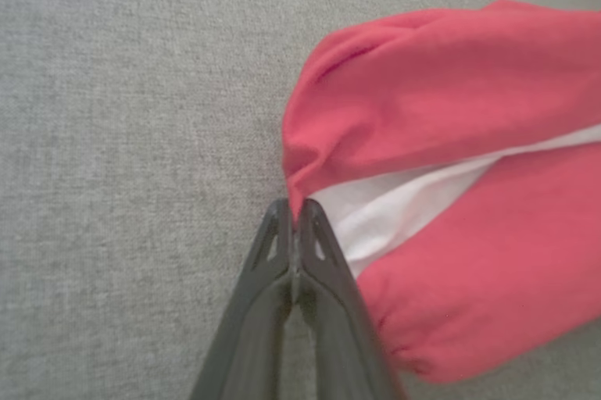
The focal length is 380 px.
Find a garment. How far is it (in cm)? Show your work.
Pixel: (513, 132)
Edge pixels: (495, 3), (567, 330)
Size in the image = √((567 − 495)² + (330 − 3)²) = 335 px
Actual size ≈ 8.1 cm
Depth = focal length × actual size ÷ size in the image = 380 × 8.1 ÷ 335 = 9.2 cm
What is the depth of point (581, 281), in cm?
8.8
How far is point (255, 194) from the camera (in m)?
0.117
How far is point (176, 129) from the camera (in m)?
0.119
